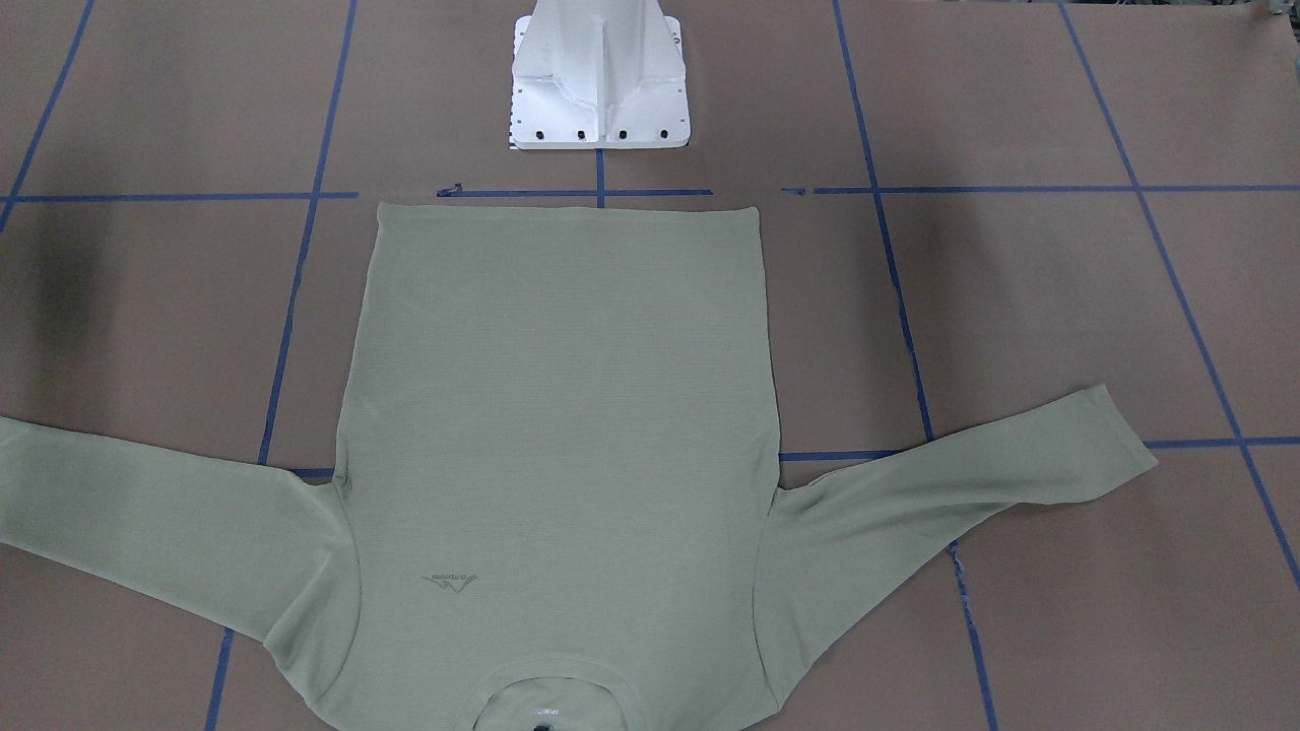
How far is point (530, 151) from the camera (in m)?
1.019
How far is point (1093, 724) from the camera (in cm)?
73.8
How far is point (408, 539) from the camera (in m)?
0.781
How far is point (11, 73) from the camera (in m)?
1.031
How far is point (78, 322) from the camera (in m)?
0.879
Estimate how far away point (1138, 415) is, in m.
0.890
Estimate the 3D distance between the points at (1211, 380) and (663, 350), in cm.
72.0
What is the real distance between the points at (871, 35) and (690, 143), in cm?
40.1
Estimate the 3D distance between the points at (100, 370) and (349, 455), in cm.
33.3
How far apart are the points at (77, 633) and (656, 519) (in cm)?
61.6
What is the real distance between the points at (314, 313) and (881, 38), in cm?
97.4
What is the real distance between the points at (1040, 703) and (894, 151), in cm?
75.6
